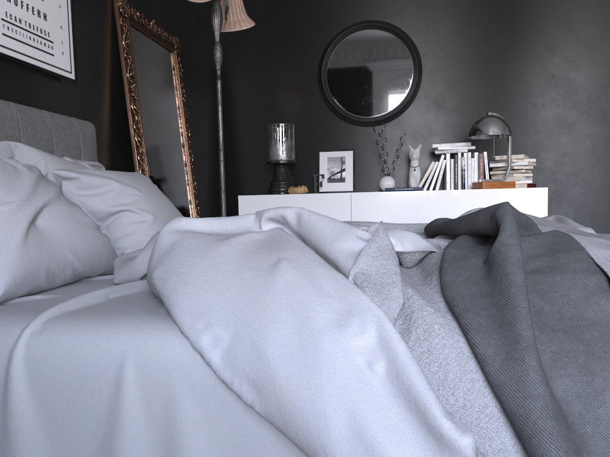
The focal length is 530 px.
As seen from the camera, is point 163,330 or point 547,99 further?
point 547,99

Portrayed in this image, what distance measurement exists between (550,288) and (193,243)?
0.81 metres

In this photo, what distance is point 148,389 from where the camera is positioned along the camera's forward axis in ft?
3.60

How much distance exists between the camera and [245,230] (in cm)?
146

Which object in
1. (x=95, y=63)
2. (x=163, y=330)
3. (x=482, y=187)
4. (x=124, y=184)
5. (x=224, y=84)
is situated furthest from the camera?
(x=224, y=84)

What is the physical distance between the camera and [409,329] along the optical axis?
40.0 inches

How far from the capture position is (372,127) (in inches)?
188

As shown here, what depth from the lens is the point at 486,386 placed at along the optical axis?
0.89m

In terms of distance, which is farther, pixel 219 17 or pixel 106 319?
pixel 219 17

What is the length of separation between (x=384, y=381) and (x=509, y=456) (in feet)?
0.74

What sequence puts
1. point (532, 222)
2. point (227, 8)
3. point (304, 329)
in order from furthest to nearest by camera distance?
1. point (227, 8)
2. point (532, 222)
3. point (304, 329)

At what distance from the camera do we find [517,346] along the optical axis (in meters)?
0.88

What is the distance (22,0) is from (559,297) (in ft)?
8.81

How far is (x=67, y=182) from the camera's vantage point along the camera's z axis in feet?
6.88

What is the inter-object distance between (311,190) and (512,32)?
219 cm

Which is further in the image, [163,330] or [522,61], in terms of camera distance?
[522,61]

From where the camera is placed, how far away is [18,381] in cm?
114

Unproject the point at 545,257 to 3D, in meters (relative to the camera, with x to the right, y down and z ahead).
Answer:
(0.51, 0.04, 1.12)

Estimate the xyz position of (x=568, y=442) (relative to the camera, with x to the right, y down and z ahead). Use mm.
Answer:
(390, 301, 782)

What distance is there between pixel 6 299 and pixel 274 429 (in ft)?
2.63

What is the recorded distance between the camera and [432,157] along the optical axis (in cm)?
470

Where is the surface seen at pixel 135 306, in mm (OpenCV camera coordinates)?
(-416, 167, 1298)

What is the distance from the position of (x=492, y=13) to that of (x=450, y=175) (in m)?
1.46
